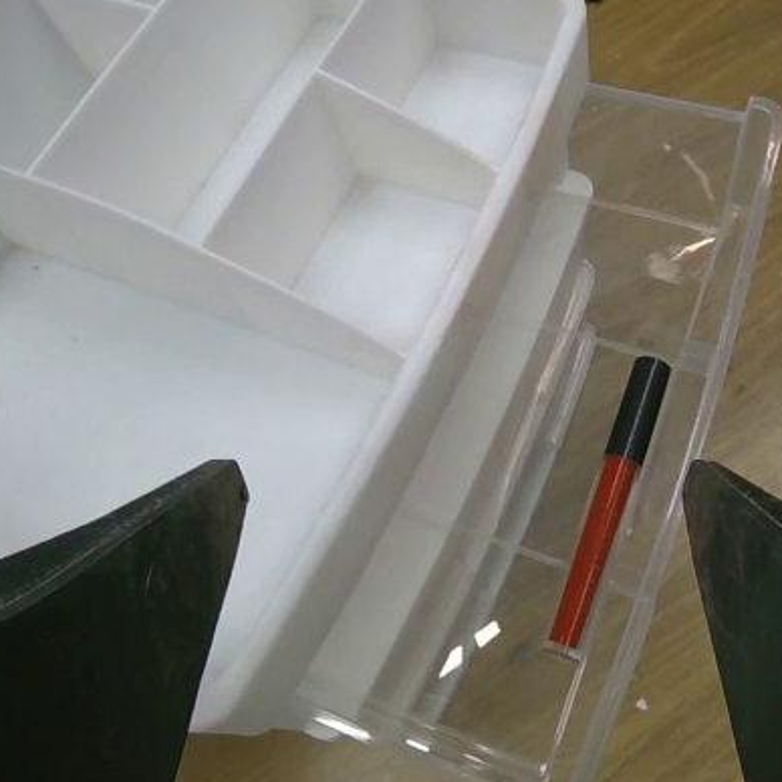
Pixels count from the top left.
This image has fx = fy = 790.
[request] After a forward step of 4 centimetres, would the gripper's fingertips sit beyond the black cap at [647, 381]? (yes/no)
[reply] no
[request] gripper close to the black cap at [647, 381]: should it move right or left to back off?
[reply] left
